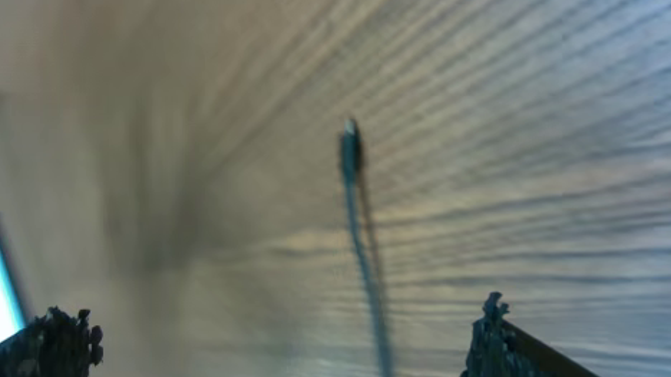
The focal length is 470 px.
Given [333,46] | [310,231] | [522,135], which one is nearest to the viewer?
[522,135]

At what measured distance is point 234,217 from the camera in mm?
337

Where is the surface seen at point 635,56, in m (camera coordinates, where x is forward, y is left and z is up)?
(0.162, -0.098, 0.044)

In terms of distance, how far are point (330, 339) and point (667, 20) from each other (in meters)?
0.228

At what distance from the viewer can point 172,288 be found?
43.5 centimetres

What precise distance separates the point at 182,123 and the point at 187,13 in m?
0.085

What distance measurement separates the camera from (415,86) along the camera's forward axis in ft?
0.714

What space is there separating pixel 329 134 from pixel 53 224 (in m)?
0.621

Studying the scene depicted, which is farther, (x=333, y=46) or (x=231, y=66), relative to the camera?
(x=231, y=66)

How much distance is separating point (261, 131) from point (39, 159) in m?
0.559

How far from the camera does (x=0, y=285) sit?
0.222 m

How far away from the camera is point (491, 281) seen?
214 mm

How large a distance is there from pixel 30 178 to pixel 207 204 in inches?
22.18

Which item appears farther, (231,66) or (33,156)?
(33,156)

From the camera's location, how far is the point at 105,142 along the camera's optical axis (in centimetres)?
47.9

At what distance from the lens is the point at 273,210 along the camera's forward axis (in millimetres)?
305

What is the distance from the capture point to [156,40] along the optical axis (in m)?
0.364

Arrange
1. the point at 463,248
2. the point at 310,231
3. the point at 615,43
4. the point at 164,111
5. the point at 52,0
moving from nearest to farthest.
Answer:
the point at 615,43 < the point at 463,248 < the point at 310,231 < the point at 164,111 < the point at 52,0

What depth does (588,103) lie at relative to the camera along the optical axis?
6.85 inches

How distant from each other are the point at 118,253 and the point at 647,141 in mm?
503

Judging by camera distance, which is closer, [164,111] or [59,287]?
[164,111]

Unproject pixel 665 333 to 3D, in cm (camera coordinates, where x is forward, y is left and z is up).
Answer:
(17.5, -11.3, -4.9)

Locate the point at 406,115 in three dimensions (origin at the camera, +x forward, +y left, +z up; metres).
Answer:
(0.224, -0.033, 0.035)
